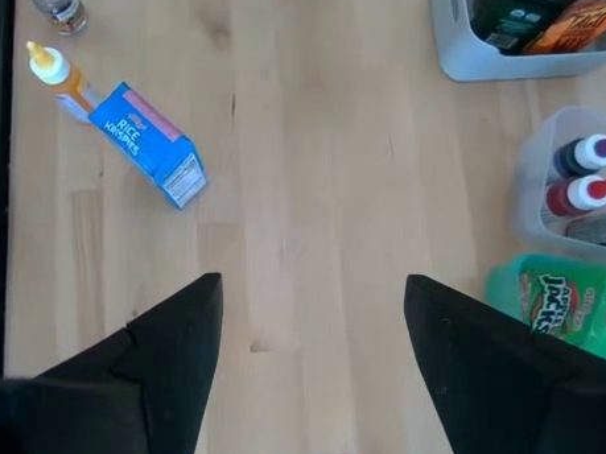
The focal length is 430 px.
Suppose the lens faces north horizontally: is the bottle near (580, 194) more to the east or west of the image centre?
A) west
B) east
B
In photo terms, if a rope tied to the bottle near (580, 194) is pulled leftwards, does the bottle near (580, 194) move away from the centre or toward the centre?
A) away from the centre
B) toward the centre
B
